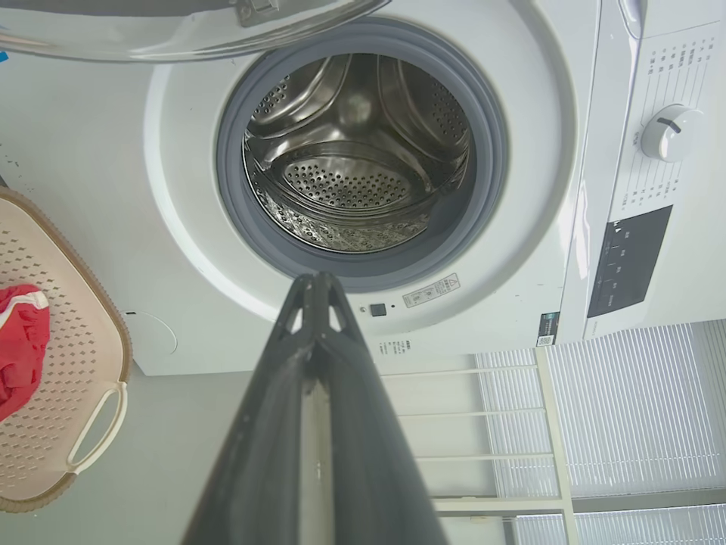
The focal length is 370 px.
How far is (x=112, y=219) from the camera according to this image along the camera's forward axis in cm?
45.8

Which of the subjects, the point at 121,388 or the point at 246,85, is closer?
the point at 246,85

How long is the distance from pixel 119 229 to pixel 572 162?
0.56 m

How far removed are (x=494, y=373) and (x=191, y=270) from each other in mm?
1668

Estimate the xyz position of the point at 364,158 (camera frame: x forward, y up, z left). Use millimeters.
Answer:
(808, 250, -2)

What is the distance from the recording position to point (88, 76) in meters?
0.36

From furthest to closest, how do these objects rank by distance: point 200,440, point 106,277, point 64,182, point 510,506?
point 510,506 → point 200,440 → point 106,277 → point 64,182

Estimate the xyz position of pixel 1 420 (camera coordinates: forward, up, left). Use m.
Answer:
(0.371, -0.171, 0.412)

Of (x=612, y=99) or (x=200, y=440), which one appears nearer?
(x=612, y=99)

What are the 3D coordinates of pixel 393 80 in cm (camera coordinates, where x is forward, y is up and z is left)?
(71.3, 37.3, -5.8)

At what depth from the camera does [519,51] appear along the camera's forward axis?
1.209ft

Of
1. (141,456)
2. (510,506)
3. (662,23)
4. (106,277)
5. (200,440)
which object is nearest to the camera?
(662,23)

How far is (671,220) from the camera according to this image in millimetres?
487

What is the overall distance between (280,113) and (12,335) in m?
0.59

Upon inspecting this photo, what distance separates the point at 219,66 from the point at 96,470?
645 millimetres

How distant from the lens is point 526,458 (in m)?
1.74

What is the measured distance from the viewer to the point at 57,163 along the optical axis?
1.357 ft

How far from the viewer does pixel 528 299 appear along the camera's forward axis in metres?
0.52

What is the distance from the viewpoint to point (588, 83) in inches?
14.82

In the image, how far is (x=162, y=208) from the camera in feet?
1.47

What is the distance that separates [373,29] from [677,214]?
17.01 inches

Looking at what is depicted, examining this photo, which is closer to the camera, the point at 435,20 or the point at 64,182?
the point at 435,20

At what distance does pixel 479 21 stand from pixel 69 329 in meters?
0.61
